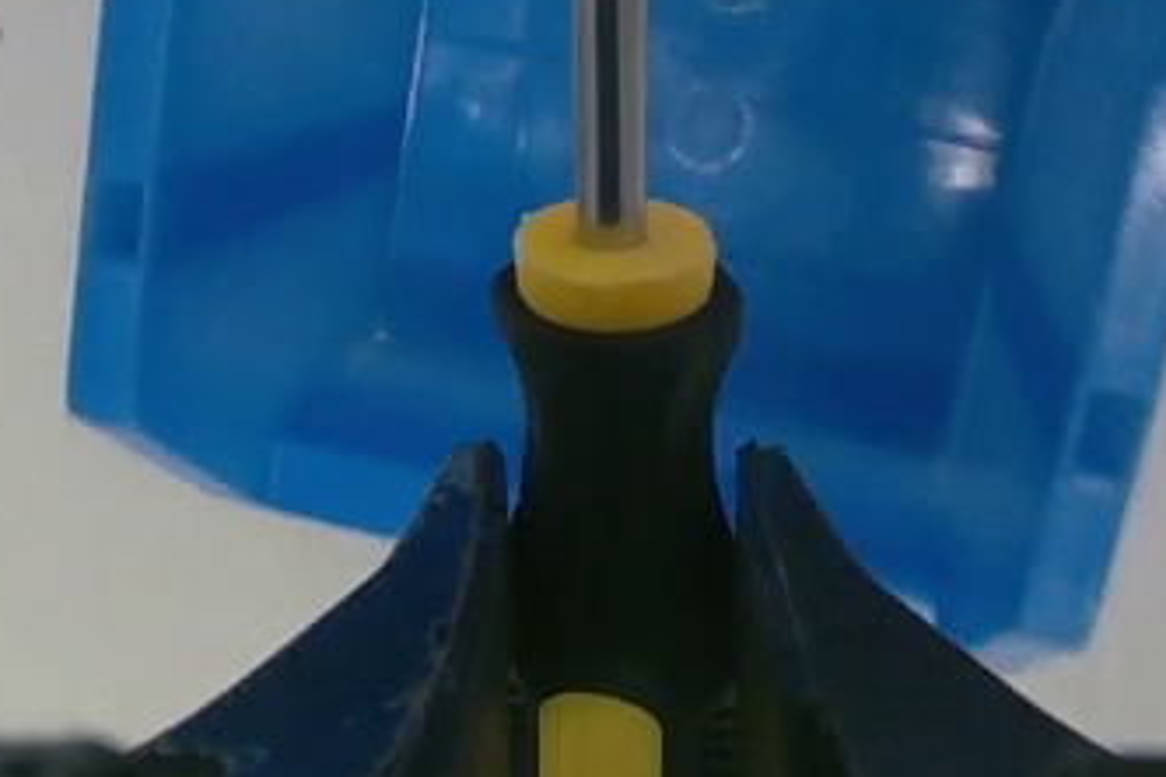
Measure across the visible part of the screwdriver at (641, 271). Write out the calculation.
Physical span ≈ 1.8 cm
Edge pixels: (505, 271), (719, 271)
Apparent span = 719 − 505 = 214 px
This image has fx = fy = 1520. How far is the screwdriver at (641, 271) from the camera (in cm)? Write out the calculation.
Depth = focal length × physical span / apparent span = 1520 × 1.8 / 214 = 12.8 cm
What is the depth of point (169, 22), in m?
0.215
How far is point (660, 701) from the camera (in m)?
0.087
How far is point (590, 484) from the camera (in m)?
0.123
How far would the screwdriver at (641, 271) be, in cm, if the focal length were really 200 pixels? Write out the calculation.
Depth = focal length × physical span / apparent span = 200 × 1.8 / 214 = 1.7 cm
